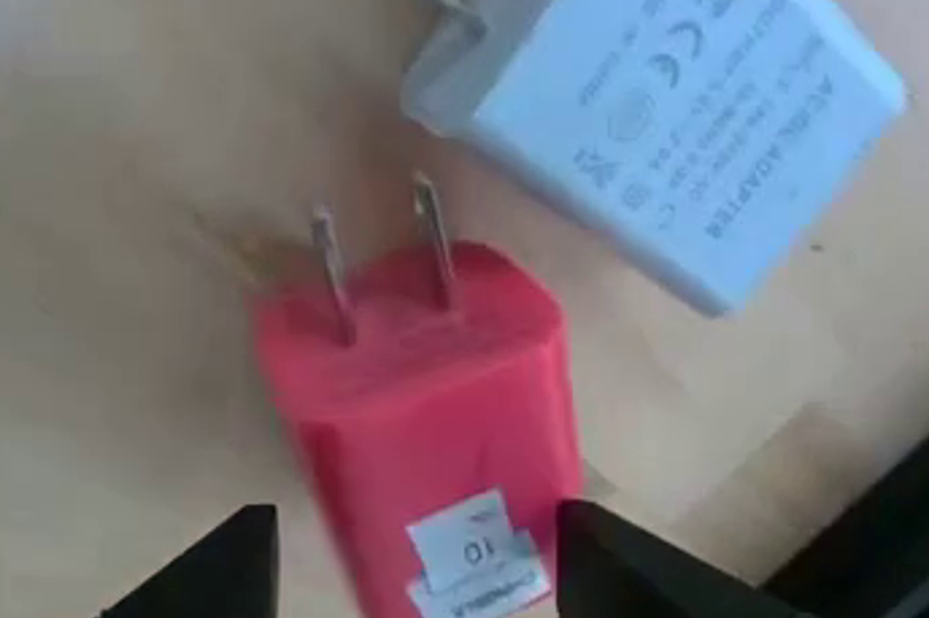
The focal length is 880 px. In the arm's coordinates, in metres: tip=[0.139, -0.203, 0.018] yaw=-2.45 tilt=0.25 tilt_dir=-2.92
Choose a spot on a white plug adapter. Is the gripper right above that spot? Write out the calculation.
White plug adapter: at (657, 87)
Where the gripper would land: (435, 551)
Gap right in the image: about 0.025 m
Gap up in the image: about 0.053 m
Image right, in the arm's axes = (cos(yaw), sin(yaw)) = (cos(-2.45), sin(-2.45)) = (-0.770, -0.638)
Image up, in the arm's axes = (-sin(yaw), cos(yaw)) = (0.638, -0.770)
Move = gap right * image right + gap up * image up = 0.025 * (-0.770, -0.638) + 0.053 * (0.638, -0.770) = (0.015, -0.057) m
Target = tip + move = (0.139, -0.203) + (0.015, -0.057) = (0.154, -0.260) m
Length of the move = sqrt(0.015^2 + (-0.057)^2) = 0.059 m
Lined up (within 0.02 m)? 0.059 >= 0.02, so no
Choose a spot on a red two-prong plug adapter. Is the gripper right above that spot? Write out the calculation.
Red two-prong plug adapter: at (422, 422)
Where the gripper would land: (435, 551)
Gap right in the image: about -0.004 m
Gap up in the image: about 0.020 m
Image right, in the arm's axes = (cos(yaw), sin(yaw)) = (cos(-2.45), sin(-2.45)) = (-0.770, -0.638)
Image up, in the arm's axes = (-sin(yaw), cos(yaw)) = (0.638, -0.770)
Move = gap right * image right + gap up * image up = -0.004 * (-0.770, -0.638) + 0.020 * (0.638, -0.770) = (0.016, -0.013) m
Target = tip + move = (0.139, -0.203) + (0.016, -0.013) = (0.155, -0.216) m
Length of the move = sqrt(0.016^2 + (-0.013)^2) = 0.021 m
Lined up (within 0.02 m)? 0.021 >= 0.02, so no
